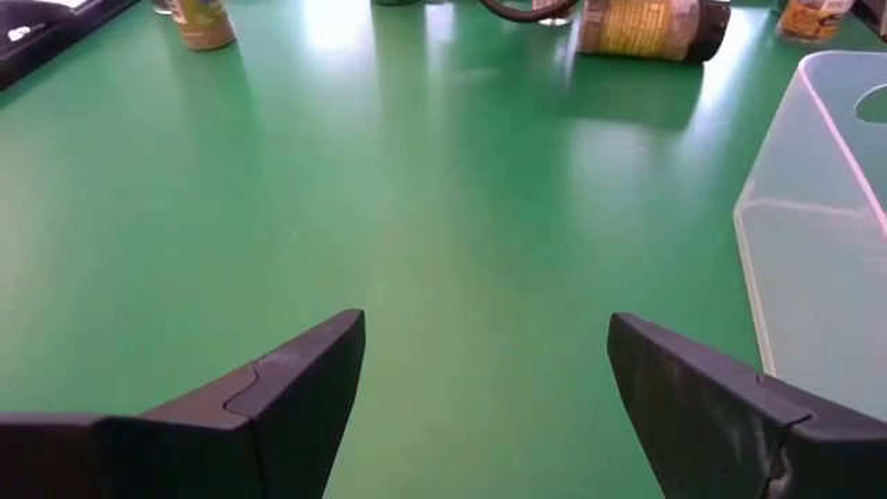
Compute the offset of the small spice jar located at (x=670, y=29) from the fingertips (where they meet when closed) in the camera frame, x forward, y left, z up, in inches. (8.8, -6.2, 7.4)
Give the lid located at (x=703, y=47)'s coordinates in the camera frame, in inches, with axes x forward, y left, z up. (13.3, -7.6, 6.2)
